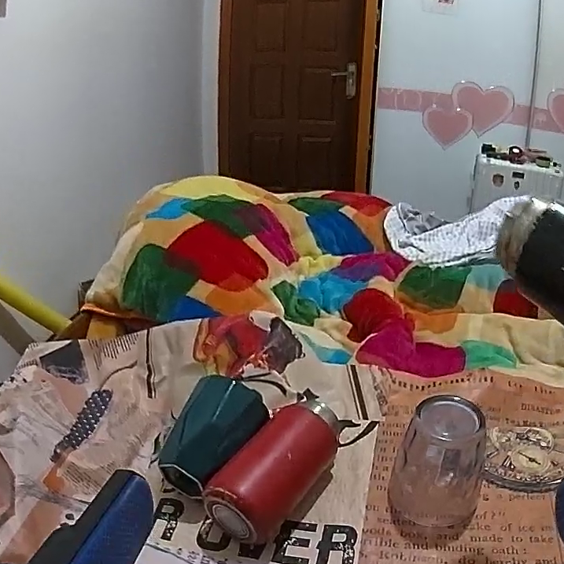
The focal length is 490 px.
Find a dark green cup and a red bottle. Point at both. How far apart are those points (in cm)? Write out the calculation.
Dark green cup: pixel (224, 411), depth: about 37.0 cm
Red bottle: pixel (255, 492), depth: about 31.5 cm
Difference in the image plane: about 5.9 cm
Depth difference = 37.0 - 31.5 = 5.5 cm
Total distance = sqrt(difference in the image plane^2 + depth difference^2) = sqrt(5.9^2 + 5.5^2) = 8.1 cm
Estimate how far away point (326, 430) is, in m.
0.380
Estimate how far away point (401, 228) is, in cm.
113.8
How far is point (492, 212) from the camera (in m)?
1.113
